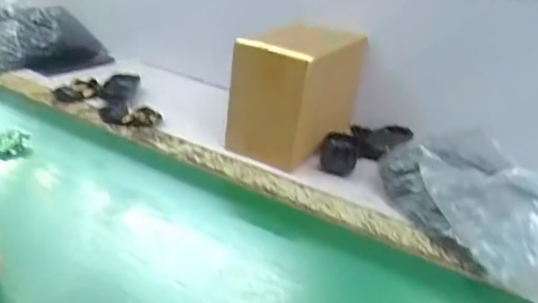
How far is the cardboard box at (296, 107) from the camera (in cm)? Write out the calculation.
Edge pixels: (291, 24), (291, 171)
True size ≈ 22.6 cm
Apparent size = 171 − 24 = 147 px
Focal length ≈ 490 px
Distance = focal length × true size ÷ apparent size = 490 × 22.6 ÷ 147 = 75.3 cm
